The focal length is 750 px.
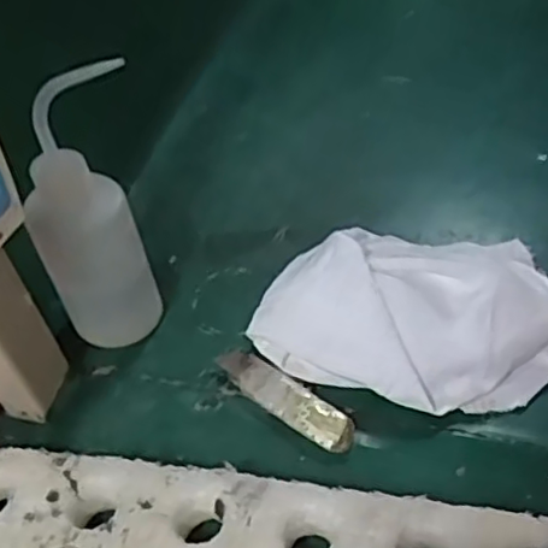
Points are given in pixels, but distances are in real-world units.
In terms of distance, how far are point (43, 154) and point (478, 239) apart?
0.33m

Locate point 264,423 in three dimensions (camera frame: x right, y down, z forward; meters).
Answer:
(-0.006, 0.097, 0.486)

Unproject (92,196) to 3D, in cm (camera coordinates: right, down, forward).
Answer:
(-10.7, -4.4, 49.4)

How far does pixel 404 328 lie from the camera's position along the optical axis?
0.48 metres

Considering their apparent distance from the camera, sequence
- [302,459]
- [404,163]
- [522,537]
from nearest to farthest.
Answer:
[522,537] → [302,459] → [404,163]

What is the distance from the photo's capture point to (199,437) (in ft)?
1.60

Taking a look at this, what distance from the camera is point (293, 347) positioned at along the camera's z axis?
503 mm

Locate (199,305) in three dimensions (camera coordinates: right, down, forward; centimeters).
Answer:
(-5.2, 2.5, 56.9)

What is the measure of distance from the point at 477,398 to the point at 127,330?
245 mm

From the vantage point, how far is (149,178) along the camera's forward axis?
2.131 ft

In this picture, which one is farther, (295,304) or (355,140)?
(355,140)

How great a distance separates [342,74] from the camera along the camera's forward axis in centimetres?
79.9

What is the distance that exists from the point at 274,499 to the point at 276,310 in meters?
0.14

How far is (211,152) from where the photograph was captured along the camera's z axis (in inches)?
27.34

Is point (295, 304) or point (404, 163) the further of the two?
point (404, 163)

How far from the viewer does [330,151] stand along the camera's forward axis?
699 millimetres

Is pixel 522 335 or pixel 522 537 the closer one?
pixel 522 537

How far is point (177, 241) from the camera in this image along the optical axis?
2.011 feet

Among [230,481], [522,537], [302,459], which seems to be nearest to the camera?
[522,537]

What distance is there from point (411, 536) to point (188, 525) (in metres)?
0.13

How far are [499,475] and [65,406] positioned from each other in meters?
0.29

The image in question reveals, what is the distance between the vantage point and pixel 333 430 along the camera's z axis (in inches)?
18.27

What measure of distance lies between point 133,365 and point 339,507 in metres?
0.20
